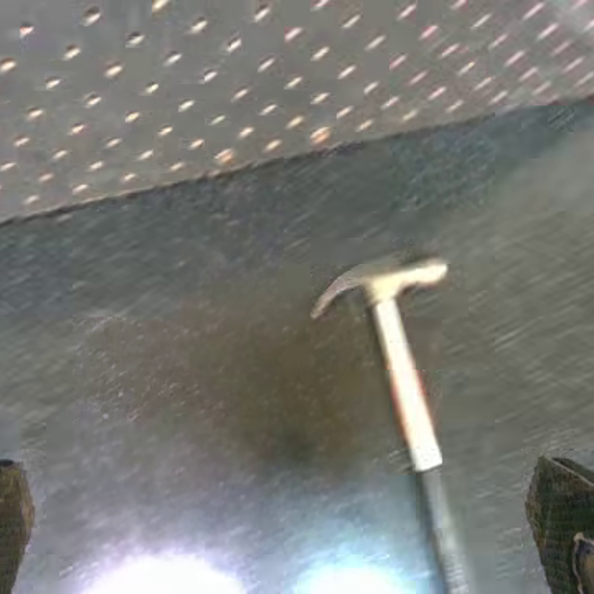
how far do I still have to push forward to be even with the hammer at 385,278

0.165m

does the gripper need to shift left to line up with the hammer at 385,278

no

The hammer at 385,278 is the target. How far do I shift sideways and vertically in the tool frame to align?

0.047m to the right; 0.040m down

